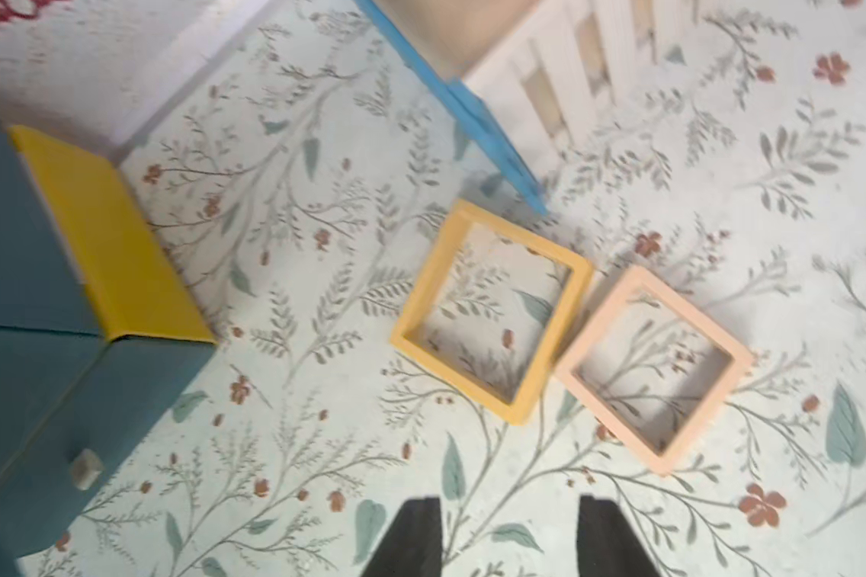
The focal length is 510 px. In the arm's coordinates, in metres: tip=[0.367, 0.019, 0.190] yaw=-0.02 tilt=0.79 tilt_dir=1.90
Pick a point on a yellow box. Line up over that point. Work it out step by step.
Yellow box: pixel (495, 310)
Where the gripper would land: (622, 447)
Gap right in the image ≈ -0.072 m
Gap up in the image ≈ 0.067 m
Image right, in the arm's axes = (cos(yaw), sin(yaw)) = (cos(-0.02), sin(-0.02)) = (1.000, -0.020)
Image up, in the arm's axes = (-sin(yaw), cos(yaw)) = (0.020, 1.000)
Move = gap right × image right + gap up × image up = -0.072 × (1.000, -0.020) + 0.067 × (0.020, 1.000) = (-0.071, 0.068) m
Goal = tip + move = (0.367, 0.019) + (-0.071, 0.068) = (0.296, 0.087) m
Length of the move = √((-0.071)² + 0.068²) = 0.098 m
Lined up to begin with (within 0.02 m)? 0.098 ≥ 0.02, so no
